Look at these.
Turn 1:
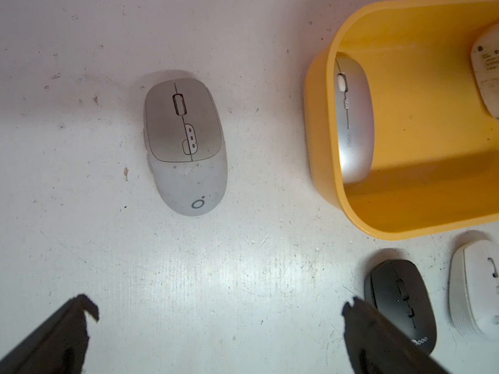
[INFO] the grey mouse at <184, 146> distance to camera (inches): 8.1
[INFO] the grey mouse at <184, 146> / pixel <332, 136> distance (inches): 4.4
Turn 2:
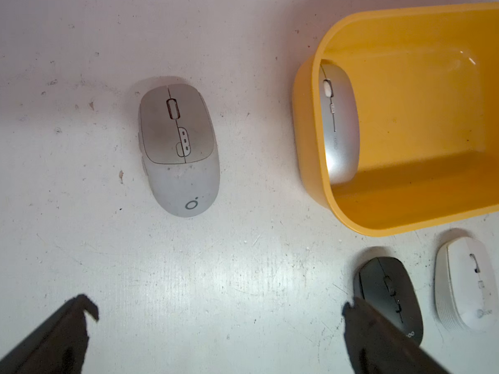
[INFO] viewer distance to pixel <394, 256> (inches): 12.9
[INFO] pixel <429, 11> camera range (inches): 8.9
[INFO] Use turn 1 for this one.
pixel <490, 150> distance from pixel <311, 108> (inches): 8.7
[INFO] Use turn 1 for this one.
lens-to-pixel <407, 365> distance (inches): 2.9
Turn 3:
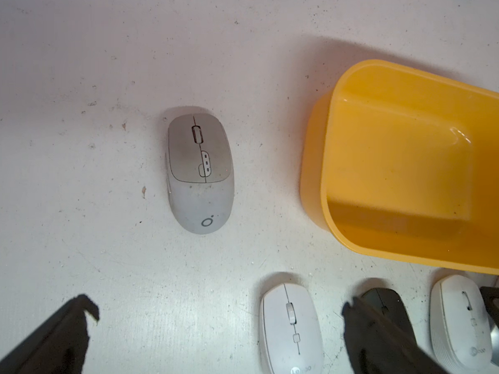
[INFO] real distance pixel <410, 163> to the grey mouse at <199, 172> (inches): 10.1
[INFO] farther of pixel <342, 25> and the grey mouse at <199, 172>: pixel <342, 25>
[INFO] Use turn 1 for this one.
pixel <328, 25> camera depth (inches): 10.2
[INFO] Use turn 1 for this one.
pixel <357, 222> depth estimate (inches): 8.6
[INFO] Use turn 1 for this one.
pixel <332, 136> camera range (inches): 8.4
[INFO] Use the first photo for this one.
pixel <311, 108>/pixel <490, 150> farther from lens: pixel <490, 150>
